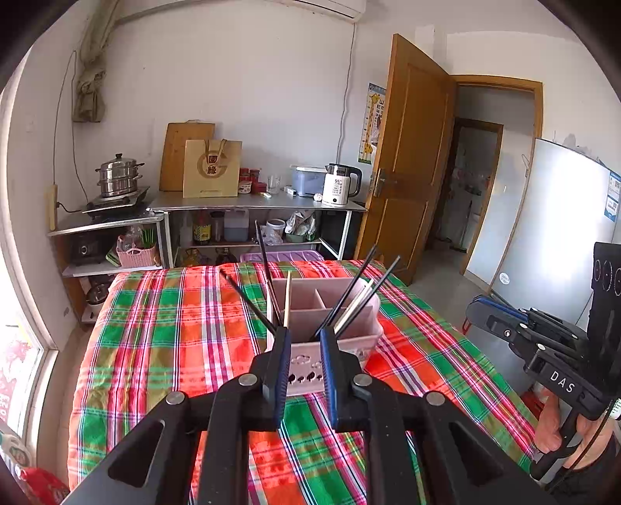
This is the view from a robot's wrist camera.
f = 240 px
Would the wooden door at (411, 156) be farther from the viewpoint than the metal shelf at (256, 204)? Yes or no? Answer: yes
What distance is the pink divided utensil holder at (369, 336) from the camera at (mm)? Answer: ~290mm
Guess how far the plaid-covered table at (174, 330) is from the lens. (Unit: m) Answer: ~0.374m
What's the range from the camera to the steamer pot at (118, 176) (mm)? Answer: ~856mm
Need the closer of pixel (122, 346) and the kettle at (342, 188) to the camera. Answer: pixel (122, 346)
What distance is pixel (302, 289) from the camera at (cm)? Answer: ~34.0cm
